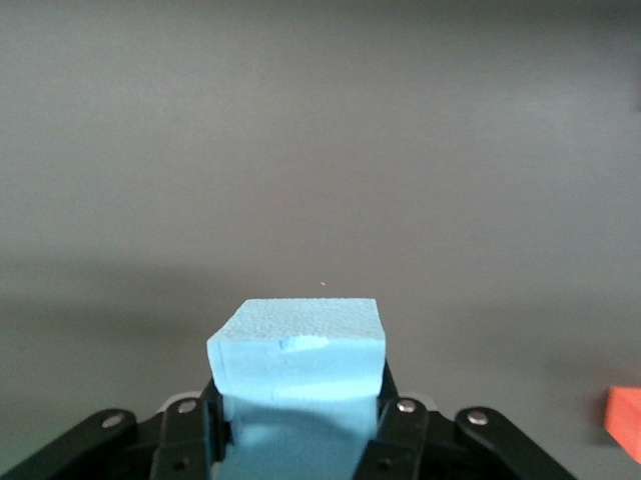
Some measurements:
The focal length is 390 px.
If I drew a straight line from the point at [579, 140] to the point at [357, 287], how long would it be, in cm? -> 31.5 centimetres
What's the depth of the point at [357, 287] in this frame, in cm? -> 50.0 centimetres
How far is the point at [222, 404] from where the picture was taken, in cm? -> 13.0 centimetres
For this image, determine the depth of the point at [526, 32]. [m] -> 0.434 metres
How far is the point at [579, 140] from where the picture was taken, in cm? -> 44.8 centimetres
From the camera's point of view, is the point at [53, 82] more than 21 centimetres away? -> yes
